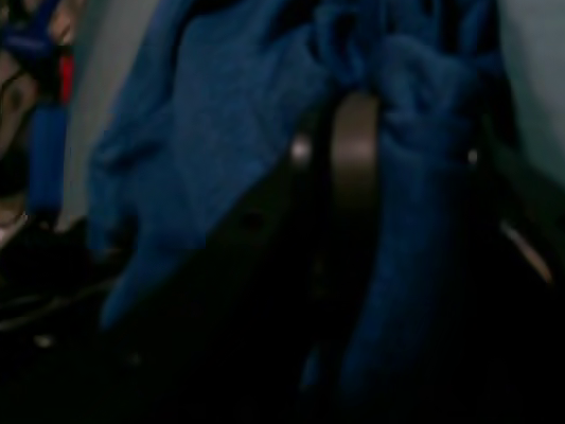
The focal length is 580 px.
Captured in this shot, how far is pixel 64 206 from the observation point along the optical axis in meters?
0.700

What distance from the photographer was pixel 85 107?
0.668 m

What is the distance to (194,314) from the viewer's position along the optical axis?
7.0cm

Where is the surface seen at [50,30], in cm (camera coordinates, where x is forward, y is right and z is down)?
(82.3, -29.5, -24.1)

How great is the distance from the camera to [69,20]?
805 millimetres

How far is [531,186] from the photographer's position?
0.085 metres

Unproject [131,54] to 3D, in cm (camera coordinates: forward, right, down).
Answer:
(50.5, -11.9, -13.1)

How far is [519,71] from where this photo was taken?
0.123 m

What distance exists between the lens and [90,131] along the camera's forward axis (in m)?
0.626

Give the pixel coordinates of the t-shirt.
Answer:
(239,51)

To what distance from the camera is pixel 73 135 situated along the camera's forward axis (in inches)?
28.08
